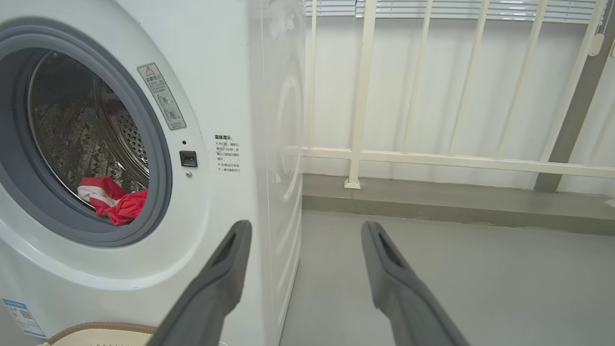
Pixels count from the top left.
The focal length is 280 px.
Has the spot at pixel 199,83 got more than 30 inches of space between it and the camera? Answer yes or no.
No.

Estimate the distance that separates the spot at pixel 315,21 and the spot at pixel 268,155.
Approx. 32.8 inches.

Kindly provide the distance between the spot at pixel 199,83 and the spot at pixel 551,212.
Approx. 53.6 inches.

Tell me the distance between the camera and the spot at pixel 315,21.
Approx. 40.7 inches.

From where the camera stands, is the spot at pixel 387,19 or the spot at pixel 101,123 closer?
The spot at pixel 101,123.

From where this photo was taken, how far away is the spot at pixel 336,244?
Approx. 37.1 inches.

